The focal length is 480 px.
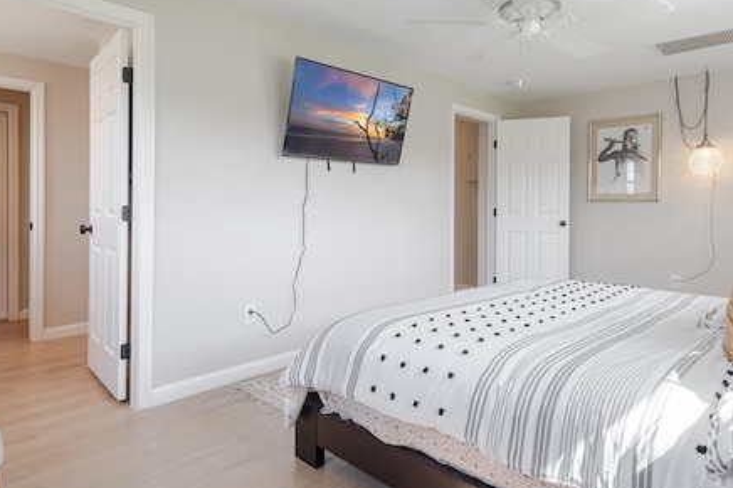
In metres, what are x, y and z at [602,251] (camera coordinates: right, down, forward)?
(2.37, 0.07, 4.59)

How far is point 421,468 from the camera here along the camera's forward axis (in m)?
1.63

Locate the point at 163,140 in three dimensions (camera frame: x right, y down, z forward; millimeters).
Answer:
(-1112, -581, 2770)

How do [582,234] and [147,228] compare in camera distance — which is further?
[582,234]

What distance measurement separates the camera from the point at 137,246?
8.89 ft

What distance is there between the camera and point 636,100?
427 centimetres

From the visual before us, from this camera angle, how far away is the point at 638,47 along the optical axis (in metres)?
3.32

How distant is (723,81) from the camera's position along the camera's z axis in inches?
147

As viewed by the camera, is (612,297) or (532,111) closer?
(612,297)

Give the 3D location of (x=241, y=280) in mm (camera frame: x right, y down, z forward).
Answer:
(-779, 224, 3152)

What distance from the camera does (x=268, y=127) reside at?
3.20 m

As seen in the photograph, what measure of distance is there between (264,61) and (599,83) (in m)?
3.11

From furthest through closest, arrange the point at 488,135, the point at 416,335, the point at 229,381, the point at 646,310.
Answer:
the point at 488,135 → the point at 229,381 → the point at 646,310 → the point at 416,335

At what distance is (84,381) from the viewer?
10.5 feet

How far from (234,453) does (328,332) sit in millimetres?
774

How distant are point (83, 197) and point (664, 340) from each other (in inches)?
177

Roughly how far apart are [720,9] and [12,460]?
14.1 feet

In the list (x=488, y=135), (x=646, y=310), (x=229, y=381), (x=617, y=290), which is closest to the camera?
(x=646, y=310)

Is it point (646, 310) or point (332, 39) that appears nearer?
point (646, 310)

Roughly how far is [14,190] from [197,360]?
10.2 feet

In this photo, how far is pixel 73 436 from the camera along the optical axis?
8.03ft

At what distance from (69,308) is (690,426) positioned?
460 centimetres

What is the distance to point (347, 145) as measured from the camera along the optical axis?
3515 mm
